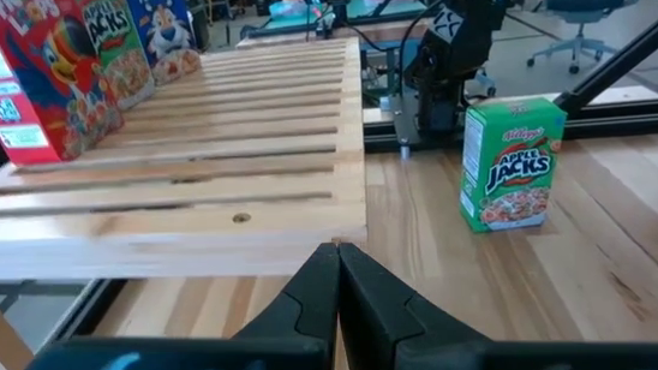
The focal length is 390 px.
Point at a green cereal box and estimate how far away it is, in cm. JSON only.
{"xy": [514, 130], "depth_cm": 34.4}
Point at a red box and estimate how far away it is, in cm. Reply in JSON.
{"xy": [40, 90], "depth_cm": 24.4}
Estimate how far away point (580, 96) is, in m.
0.506
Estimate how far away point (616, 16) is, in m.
3.276
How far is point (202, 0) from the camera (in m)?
4.935
